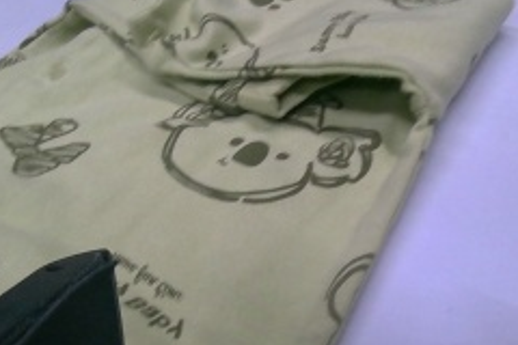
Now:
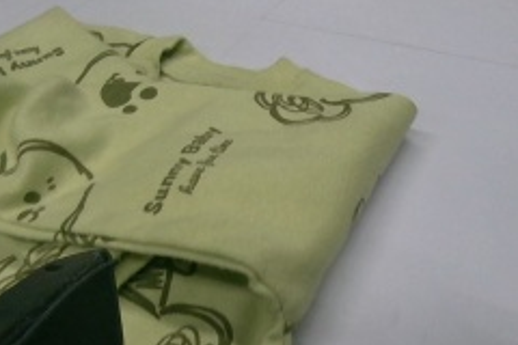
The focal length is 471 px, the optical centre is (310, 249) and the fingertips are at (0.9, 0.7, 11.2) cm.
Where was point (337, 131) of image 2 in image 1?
[454, 7]
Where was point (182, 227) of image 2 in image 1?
[346, 54]
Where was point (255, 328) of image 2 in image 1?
[398, 134]
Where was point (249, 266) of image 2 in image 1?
[404, 71]
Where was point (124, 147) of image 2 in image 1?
[276, 27]
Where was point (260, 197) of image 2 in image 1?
[401, 40]
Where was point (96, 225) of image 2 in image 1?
[274, 60]
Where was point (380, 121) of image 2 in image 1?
[488, 3]
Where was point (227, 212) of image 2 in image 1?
[379, 46]
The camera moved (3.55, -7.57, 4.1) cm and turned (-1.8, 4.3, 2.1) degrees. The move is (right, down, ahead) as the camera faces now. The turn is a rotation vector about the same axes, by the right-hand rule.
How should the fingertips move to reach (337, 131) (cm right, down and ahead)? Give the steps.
In image 1: (454, 7)
Lens distortion: small
Corrected for the turn = (454, 7) rotated by (1.8, -4.3, -2.1) degrees = (409, -12)
Parallax in y = -12 − 131 = -143 px
Pixels from centre = -12 − 249 = -261 px
Depth = (focal length × move down − pixels from centre × move ahead) ÷ parallax = (471 × (-7.57) − (-261) × 4.1) ÷ (-143) = (-3565.47 − (-1070.1)) ÷ (-143) = -2495.37 ÷ (-143) = 17.5 cm
Right of the camera = (x − centre x) × depth ÷ focal length = (337 − 310) × 17.5 ÷ 471 = 1.0 cm
Down from the camera = (y − centre y) × depth ÷ focal length = (131 − 249) × 17.5 ÷ 471 = -4.4 cm
Offset = (right, down, depth) − fingertips = (1.0, -4.4, 17.5) − (0.9, 0.7, 11.2) = (0.1, -5.1, 6.3) cm
Would closing now pinch that exact spot? no
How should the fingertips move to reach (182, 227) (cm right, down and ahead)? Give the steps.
In image 1: (346, 54)
Lens distortion: small
Corrected for the turn = (346, 54) rotated by (1.8, -4.3, -2.1) degrees = (303, 36)
Parallax in y = 36 − 227 = -191 px
Pixels from centre = 36 − 249 = -213 px
Depth = (focal length × move down − pixels from centre × move ahead) ÷ parallax = (471 × (-7.57) − (-213) × 4.1) ÷ (-191) = (-3565.47 − (-873.3)) ÷ (-191) = -2692.17 ÷ (-191) = 14.1 cm
Right of the camera = (x − centre x) × depth ÷ focal length = (182 − 310) × 14.1 ÷ 471 = -3.8 cm
Down from the camera = (y − centre y) × depth ÷ focal length = (227 − 249) × 14.1 ÷ 471 = -0.7 cm
Offset = (right, down, depth) − fingertips = (-3.8, -0.7, 14.1) − (0.9, 0.7, 11.2) = (-4.7, -1.4, 2.9) cm
Would closing now pinch that exact spot? no
